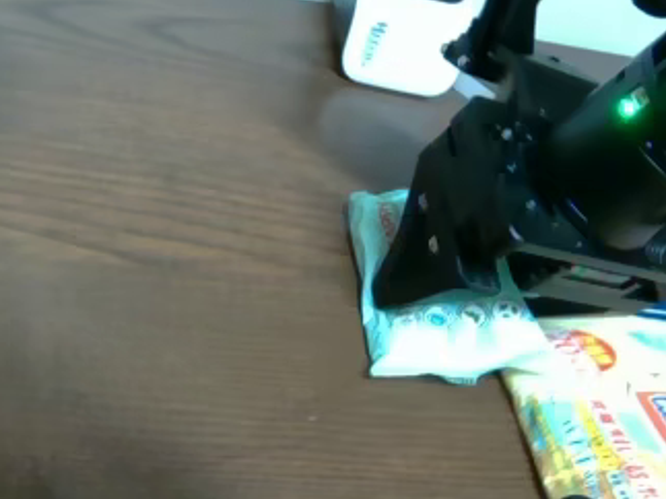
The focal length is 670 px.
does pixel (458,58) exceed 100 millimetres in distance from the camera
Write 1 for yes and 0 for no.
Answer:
1
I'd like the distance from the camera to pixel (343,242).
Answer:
372 millimetres
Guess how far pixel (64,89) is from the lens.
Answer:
390 millimetres
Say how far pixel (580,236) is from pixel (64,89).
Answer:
296 millimetres
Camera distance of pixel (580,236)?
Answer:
255 millimetres
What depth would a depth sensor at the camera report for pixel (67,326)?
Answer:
268 millimetres
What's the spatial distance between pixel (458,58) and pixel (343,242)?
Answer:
109 millimetres
